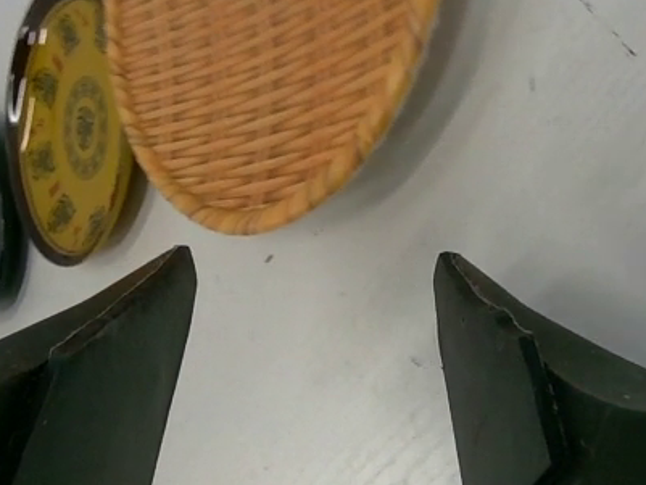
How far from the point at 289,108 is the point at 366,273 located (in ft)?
0.20

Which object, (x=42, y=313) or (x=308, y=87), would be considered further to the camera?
(x=42, y=313)

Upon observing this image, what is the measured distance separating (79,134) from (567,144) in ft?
0.90

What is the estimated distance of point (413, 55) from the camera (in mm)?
157

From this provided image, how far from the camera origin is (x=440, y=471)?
0.19m

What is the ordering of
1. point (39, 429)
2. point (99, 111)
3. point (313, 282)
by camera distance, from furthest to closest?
point (99, 111), point (313, 282), point (39, 429)

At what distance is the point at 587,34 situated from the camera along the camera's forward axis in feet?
0.48

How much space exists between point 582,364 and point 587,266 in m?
0.08

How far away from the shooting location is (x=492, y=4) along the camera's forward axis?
16.3 cm

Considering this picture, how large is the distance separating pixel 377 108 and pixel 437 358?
7.5cm

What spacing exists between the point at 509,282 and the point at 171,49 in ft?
0.55

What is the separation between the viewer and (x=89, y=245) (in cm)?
32.3

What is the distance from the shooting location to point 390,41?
0.550 feet

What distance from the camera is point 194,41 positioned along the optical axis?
246mm

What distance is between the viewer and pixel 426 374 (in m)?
0.19

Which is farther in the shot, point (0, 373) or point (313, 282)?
point (313, 282)

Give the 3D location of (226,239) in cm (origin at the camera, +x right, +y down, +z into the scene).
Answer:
(-3.9, -0.2, 25.8)

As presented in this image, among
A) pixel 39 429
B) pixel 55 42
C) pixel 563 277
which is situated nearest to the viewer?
pixel 39 429

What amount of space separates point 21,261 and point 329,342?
0.28 m

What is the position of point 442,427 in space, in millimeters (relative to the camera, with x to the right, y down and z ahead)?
(35, 54, 187)

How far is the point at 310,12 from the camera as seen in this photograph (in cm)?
20.2

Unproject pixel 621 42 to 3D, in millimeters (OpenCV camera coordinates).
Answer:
(69, -46, 141)
